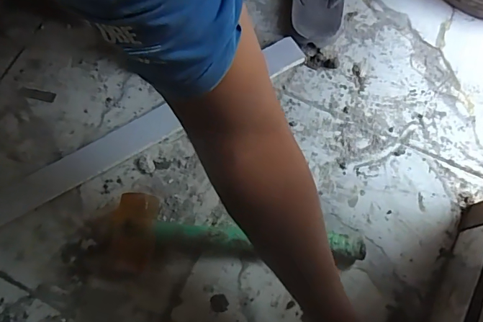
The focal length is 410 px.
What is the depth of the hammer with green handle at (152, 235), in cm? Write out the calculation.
Opposite edges: (105, 243), (365, 243)
Real size ≈ 32.3 cm
Size in pixels = 365 - 105 = 260 px
Depth = focal length · real size / size in pixels = 410 · 32.3 / 260 = 50.9 cm
